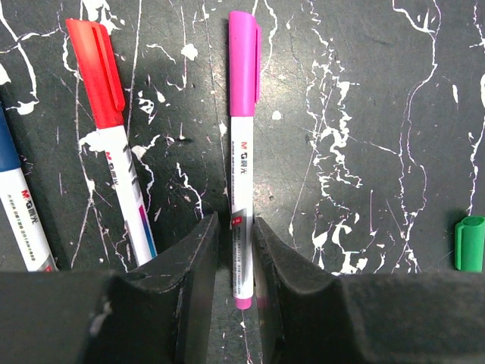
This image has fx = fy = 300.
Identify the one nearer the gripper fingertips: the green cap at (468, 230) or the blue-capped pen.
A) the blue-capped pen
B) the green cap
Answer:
A
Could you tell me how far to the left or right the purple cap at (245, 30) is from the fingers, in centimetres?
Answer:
0.5 centimetres to the right
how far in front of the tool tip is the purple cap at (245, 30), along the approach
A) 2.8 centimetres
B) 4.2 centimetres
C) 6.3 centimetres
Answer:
B
